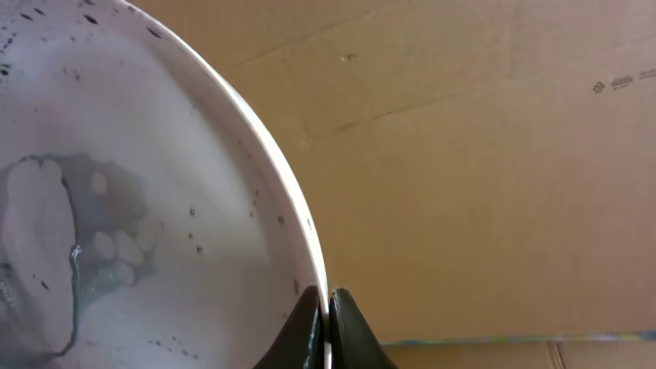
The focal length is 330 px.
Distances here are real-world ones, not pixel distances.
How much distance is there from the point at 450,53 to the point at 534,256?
1.497 ft

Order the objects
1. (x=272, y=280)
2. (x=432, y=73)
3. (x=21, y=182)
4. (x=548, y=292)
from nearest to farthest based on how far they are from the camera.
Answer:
(x=272, y=280) < (x=21, y=182) < (x=432, y=73) < (x=548, y=292)

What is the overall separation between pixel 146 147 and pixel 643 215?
76.1 centimetres

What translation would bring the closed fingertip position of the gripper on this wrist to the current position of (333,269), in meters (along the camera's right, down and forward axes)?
(0.020, 0.159, 0.656)

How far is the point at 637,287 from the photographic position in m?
0.676

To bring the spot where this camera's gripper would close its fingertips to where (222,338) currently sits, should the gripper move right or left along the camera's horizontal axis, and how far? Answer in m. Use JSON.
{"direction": "left", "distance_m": 0.035}

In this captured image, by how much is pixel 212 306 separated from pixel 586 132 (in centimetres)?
56.8

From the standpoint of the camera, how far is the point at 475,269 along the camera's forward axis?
0.689 metres

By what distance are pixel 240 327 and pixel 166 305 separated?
0.030 meters

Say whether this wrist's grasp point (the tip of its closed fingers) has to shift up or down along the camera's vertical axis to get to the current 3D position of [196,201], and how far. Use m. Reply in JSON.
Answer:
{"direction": "up", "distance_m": 0.029}

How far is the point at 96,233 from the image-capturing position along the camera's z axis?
4.76 inches

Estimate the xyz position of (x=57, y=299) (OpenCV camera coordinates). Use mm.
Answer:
(-108, 47, 133)

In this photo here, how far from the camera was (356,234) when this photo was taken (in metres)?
0.664

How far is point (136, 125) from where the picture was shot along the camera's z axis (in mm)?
107

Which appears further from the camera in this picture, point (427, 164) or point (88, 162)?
point (427, 164)

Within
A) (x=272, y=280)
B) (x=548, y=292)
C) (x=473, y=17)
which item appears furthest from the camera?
(x=548, y=292)

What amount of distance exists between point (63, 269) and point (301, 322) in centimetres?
11.4

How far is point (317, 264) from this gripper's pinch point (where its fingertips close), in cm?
1.2

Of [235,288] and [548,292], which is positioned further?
[548,292]

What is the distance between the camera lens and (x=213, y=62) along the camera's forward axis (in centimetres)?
46.6

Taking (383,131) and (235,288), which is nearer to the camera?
(235,288)

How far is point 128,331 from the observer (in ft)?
0.410

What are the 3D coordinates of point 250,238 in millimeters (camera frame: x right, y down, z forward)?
(-23, 17, 103)

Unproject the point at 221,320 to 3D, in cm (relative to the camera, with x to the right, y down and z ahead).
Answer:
(-3.5, 4.6, 11.1)

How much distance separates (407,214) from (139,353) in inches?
21.15

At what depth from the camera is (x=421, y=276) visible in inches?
28.60

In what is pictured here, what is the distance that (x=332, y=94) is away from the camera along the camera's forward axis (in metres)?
0.479
